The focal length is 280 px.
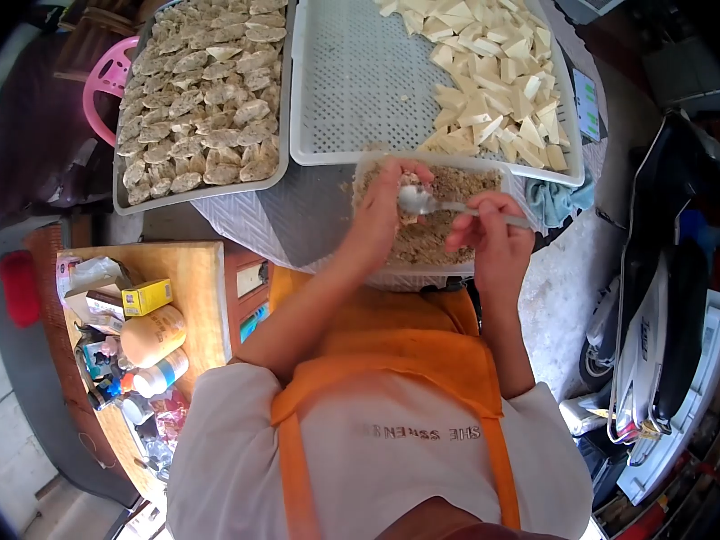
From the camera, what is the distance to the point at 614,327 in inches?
30.75

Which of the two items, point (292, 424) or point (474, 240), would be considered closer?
point (292, 424)

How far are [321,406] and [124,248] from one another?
2.220 feet

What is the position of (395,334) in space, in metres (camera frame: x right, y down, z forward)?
(0.042, 0.076, 0.319)

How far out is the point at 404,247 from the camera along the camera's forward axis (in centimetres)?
34.4

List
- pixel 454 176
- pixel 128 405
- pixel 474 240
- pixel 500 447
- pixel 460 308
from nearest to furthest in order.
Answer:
pixel 500 447
pixel 474 240
pixel 454 176
pixel 460 308
pixel 128 405

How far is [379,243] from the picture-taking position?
245mm

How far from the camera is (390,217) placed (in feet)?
0.790

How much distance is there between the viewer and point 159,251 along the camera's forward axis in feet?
1.792

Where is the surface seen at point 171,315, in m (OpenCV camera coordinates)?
(-0.425, 0.098, 0.514)

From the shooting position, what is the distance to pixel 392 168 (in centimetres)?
23.2

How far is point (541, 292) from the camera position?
1.082 metres

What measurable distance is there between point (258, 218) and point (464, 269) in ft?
0.987

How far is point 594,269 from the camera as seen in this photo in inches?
43.13

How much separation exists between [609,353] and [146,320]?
1557 millimetres

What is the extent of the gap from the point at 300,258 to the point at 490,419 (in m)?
0.325

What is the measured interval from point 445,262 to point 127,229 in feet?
4.886

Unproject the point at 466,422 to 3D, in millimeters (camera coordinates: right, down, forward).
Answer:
(99, 138, 212)

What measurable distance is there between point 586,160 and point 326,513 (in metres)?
0.646

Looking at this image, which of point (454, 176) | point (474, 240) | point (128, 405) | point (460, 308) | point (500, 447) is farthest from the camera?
point (128, 405)

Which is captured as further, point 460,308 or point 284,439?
point 460,308

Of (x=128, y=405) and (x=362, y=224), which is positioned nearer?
(x=362, y=224)

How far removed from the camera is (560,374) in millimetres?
1175
